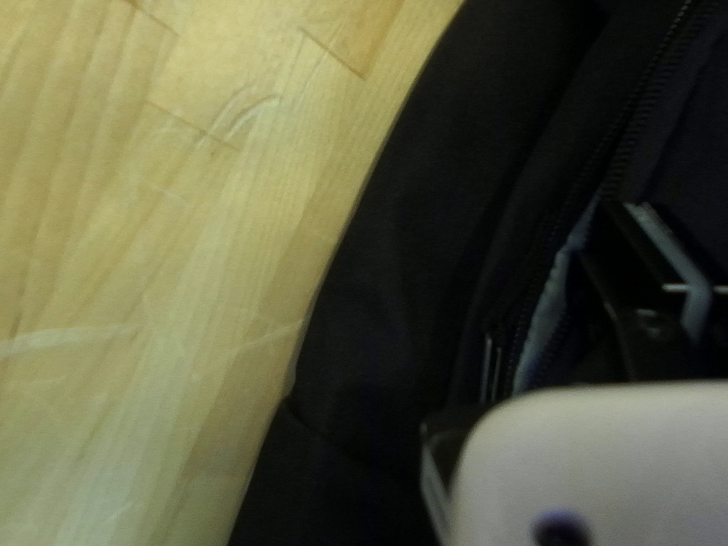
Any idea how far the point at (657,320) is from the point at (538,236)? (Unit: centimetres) roughly 5.5 centimetres
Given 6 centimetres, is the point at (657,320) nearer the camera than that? no
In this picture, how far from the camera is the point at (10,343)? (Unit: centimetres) roughly 14.7 centimetres
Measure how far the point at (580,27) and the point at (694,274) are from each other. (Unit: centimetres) roughly 11.9 centimetres
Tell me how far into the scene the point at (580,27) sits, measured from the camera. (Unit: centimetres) roughly 20.8 centimetres
